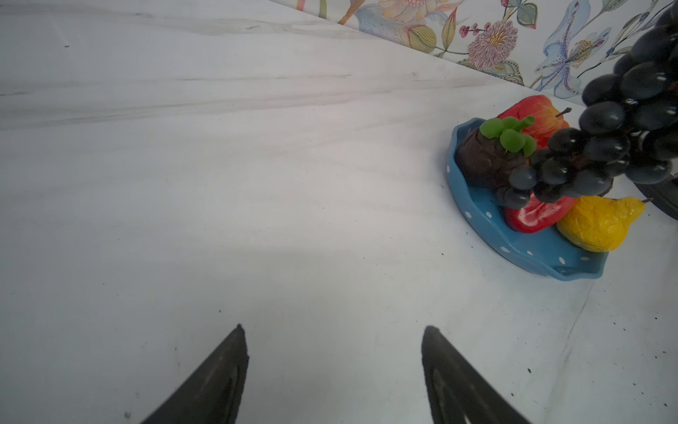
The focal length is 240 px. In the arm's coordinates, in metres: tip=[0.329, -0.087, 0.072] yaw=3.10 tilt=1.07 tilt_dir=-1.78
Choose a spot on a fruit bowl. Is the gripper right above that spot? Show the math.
Fruit bowl: at (514, 245)
Where the gripper would land: (305, 351)
Offset right in the image ≈ 0.198 m
Offset up in the image ≈ 0.086 m
Image right, in the arm's axes = (cos(yaw), sin(yaw)) = (cos(3.10), sin(3.10)) = (-0.999, 0.042)
Image up, in the arm's axes = (-sin(yaw), cos(yaw)) = (-0.042, -0.999)
Move = offset right * image right + offset up * image up = 0.198 * (-0.999, 0.042) + 0.086 * (-0.042, -0.999) = (-0.201, -0.078) m
Goal = tip + move = (0.329, -0.087) + (-0.201, -0.078) = (0.128, -0.165) m
Length of the move = sqrt((-0.201)^2 + (-0.078)^2) = 0.216 m
Lined up (within 0.02 m)? 0.216 >= 0.02, so no
